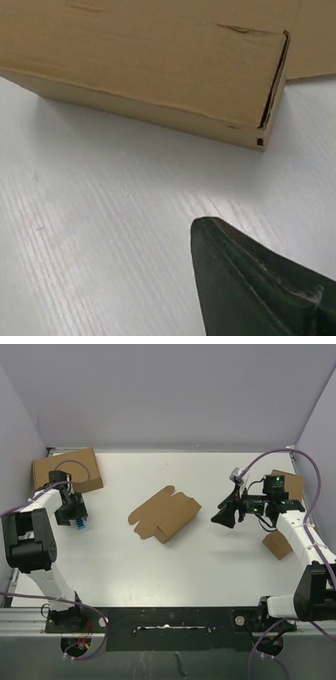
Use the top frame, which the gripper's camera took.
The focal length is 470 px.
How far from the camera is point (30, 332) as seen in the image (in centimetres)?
31.6

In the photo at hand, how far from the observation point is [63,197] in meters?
0.342

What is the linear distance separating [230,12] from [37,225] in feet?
0.718

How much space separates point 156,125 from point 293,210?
111mm

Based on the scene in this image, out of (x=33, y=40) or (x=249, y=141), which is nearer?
(x=33, y=40)

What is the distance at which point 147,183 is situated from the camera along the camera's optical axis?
13.27 inches

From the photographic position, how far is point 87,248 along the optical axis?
0.329 metres

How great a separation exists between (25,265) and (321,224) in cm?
20.3

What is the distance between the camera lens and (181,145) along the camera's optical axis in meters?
0.343

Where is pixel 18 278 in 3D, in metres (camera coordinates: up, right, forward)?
(-0.080, -0.108, 0.328)

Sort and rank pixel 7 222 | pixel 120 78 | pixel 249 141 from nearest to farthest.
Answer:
1. pixel 120 78
2. pixel 249 141
3. pixel 7 222

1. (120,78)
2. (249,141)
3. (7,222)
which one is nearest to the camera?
(120,78)

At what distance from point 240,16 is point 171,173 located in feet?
0.438

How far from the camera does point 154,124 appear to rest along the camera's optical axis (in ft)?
1.147

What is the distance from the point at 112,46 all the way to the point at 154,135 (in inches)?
3.90

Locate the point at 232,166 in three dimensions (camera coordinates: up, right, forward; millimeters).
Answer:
(1, 43, 333)

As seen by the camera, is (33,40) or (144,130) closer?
(33,40)

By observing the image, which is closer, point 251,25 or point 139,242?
point 139,242

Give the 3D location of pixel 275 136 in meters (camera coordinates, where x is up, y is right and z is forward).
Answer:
(0.022, 0.073, 0.336)

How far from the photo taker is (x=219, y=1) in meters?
0.373

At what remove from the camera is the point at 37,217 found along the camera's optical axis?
1.115ft

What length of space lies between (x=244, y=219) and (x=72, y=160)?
132mm

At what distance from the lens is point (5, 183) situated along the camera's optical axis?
0.352 meters
